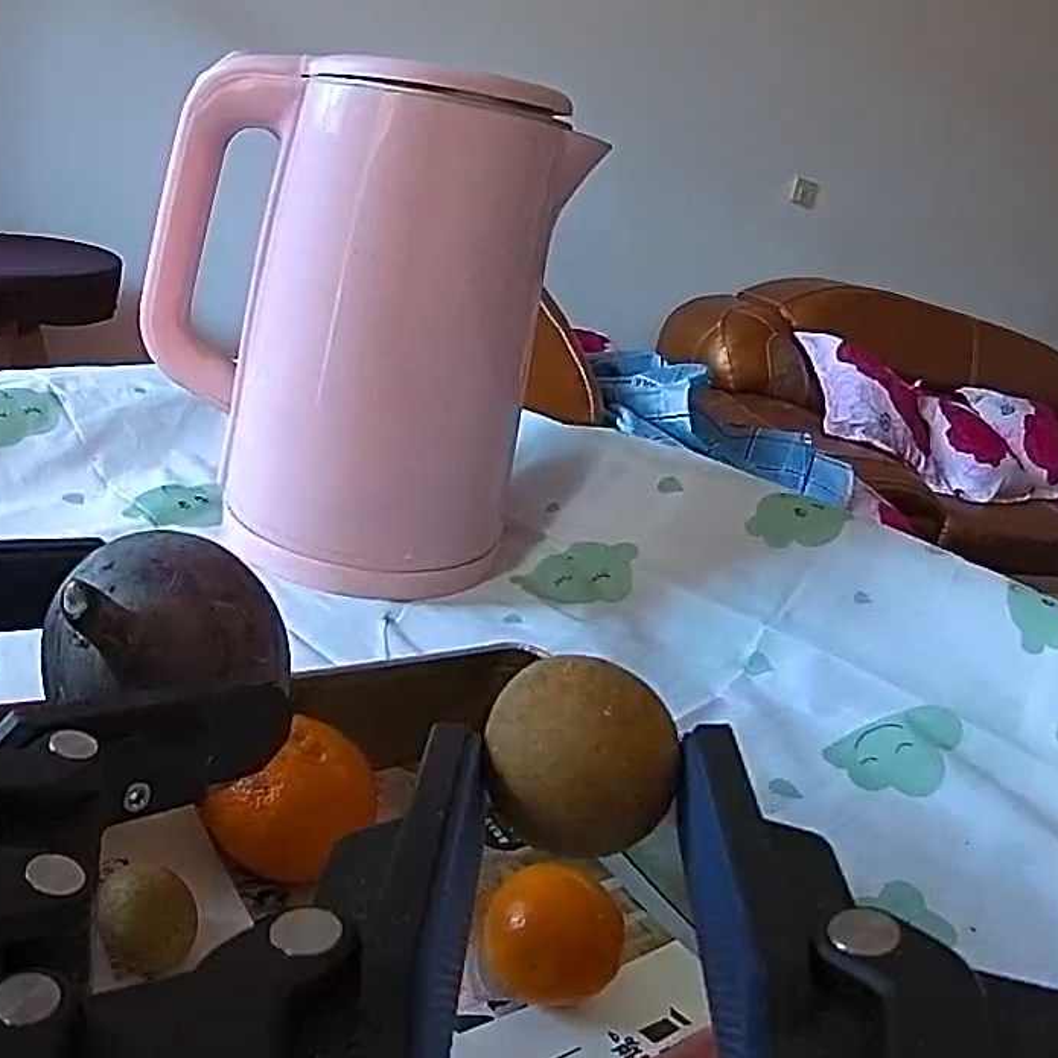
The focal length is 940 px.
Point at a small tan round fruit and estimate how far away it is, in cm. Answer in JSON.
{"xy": [582, 743], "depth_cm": 11.3}
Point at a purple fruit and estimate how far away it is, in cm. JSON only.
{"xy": [160, 614], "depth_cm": 14.8}
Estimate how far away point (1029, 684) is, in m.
0.382
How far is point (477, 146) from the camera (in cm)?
35.6
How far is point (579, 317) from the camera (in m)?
2.741
